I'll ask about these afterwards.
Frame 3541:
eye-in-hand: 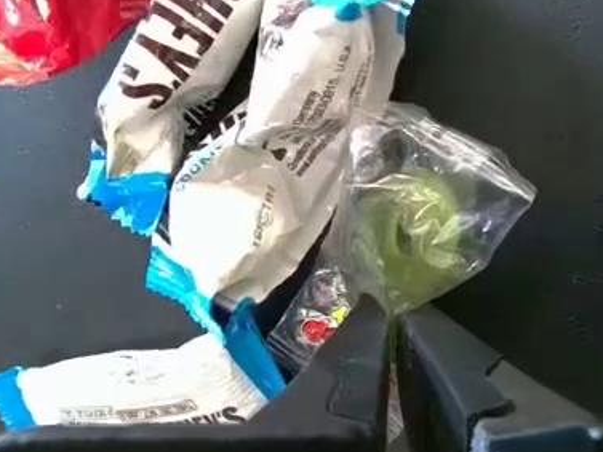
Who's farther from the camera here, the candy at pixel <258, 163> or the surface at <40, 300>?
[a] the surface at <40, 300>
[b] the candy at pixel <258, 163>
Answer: a
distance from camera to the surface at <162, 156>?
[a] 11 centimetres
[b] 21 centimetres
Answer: a
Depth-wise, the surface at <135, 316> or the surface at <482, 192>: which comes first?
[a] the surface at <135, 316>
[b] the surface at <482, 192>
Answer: b
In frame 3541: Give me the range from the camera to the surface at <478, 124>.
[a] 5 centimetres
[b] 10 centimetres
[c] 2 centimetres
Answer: b
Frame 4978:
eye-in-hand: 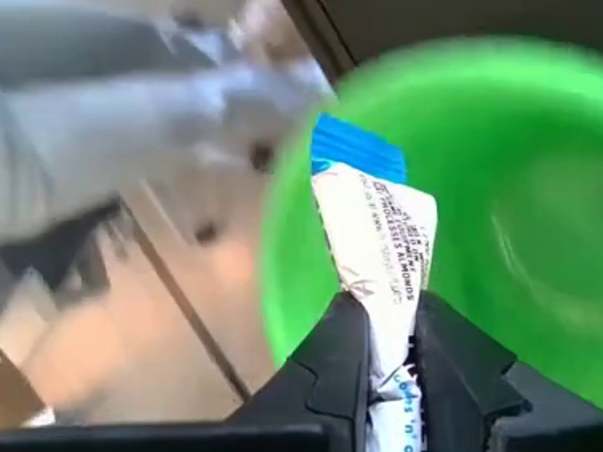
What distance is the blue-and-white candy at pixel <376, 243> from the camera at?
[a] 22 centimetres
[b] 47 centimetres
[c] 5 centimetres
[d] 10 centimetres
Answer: d
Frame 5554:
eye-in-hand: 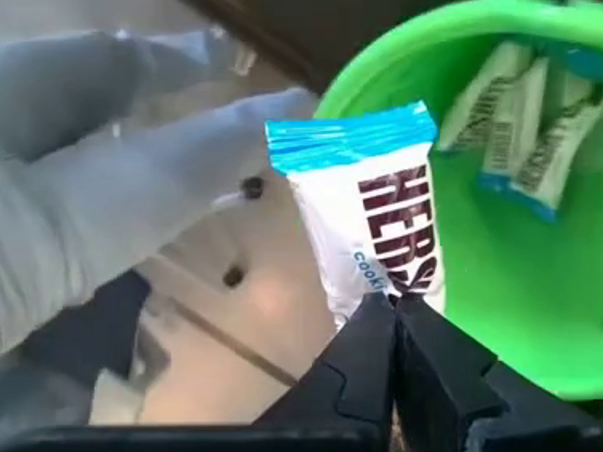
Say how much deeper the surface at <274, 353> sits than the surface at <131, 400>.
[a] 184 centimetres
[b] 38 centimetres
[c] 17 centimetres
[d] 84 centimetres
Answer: d
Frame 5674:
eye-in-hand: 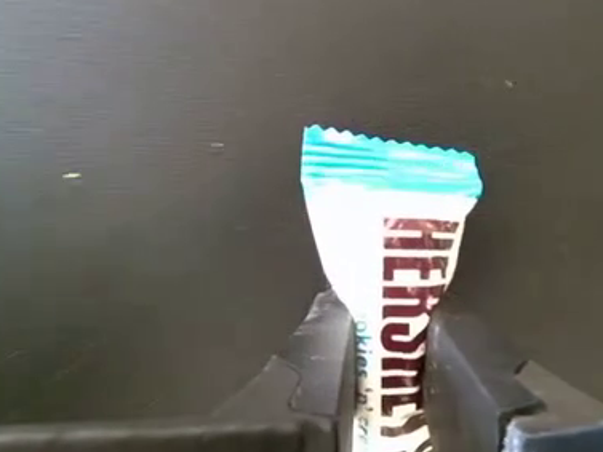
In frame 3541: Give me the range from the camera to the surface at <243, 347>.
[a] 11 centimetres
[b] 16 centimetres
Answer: a
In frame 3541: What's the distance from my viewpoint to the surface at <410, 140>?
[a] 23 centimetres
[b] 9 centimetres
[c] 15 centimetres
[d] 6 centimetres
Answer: b
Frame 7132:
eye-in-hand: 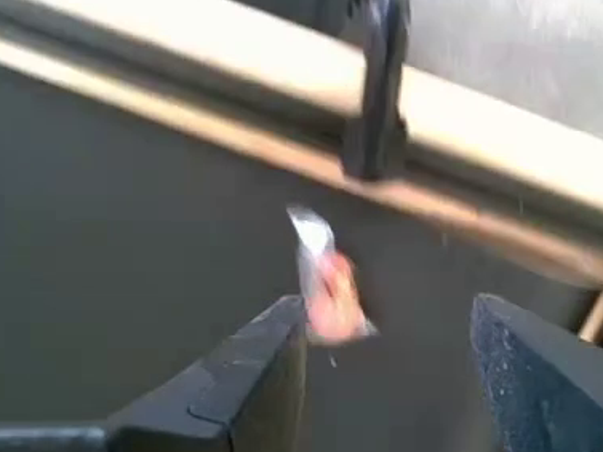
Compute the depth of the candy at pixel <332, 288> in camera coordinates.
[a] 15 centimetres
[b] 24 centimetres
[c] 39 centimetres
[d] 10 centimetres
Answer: b
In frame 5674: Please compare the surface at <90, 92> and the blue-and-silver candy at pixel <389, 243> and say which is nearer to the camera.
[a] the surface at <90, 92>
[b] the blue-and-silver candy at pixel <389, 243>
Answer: b
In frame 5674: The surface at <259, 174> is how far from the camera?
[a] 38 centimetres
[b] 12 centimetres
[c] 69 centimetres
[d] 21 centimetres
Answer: b
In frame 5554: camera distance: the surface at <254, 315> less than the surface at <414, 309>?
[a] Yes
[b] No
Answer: b
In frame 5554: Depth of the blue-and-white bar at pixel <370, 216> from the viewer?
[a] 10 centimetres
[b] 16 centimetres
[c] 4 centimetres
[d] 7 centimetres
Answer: a
